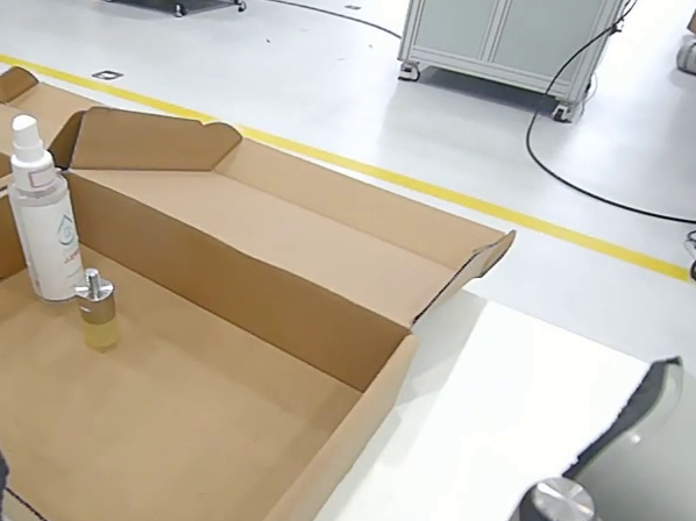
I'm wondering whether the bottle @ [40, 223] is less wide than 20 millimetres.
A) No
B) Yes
A) No
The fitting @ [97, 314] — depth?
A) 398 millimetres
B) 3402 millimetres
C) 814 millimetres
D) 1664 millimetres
A) 398 millimetres
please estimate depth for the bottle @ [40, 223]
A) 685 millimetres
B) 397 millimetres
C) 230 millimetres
B) 397 millimetres
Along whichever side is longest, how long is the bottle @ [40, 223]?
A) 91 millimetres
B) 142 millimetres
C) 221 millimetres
B) 142 millimetres
